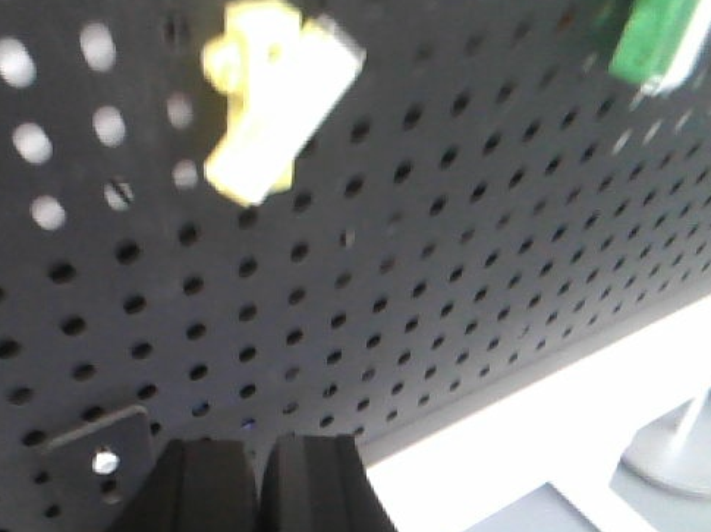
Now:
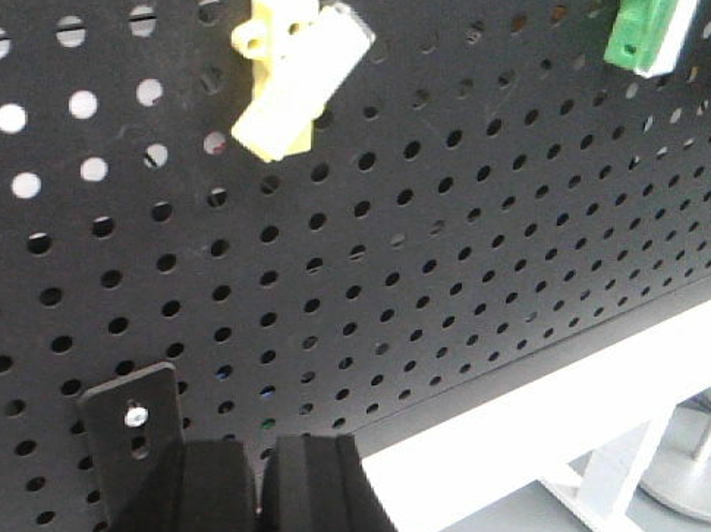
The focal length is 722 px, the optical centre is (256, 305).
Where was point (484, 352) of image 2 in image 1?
[474, 369]
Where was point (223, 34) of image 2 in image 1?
[193, 62]
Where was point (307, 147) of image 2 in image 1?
[288, 185]
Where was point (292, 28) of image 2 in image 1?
[271, 54]
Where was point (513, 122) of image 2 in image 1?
[511, 138]
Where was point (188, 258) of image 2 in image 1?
[158, 299]
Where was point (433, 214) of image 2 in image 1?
[423, 237]
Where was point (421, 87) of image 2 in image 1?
[413, 107]
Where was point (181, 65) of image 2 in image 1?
[145, 98]
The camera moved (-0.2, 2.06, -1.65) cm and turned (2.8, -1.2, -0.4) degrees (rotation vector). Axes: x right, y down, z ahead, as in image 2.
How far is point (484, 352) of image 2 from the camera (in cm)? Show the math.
In image 1: (474, 369)
Lens distortion: small
Without the rotation = (474, 369) rotated by (-2.8, 1.2, 0.4) degrees = (491, 407)
Disparity in y = 407 - 352 = 55 px
Pixels from centre = 407 - 305 = 102 px
Depth = (focal length · move down - pixels from centre · move ahead) / disparity = (722 · 2.06 - 102 · (-1.65)) / 55 = (1487.32 - (-168.3)) / 55 = 1655.62 / 55 = 30.1 cm
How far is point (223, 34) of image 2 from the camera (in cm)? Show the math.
In image 1: (193, 62)
Lens distortion: small
Without the rotation = (193, 62) rotated by (-2.8, 1.2, 0.4) degrees = (211, 101)
Disparity in y = 101 - 34 = 67 px
Pixels from centre = 101 - 305 = -204 px
Depth = (focal length · move down - pixels from centre · move ahead) / disparity = (722 · 2.06 - (-204) · (-1.65)) / 67 = (1487.32 - 336.6) / 67 = 1150.72 / 67 = 17.2 cm
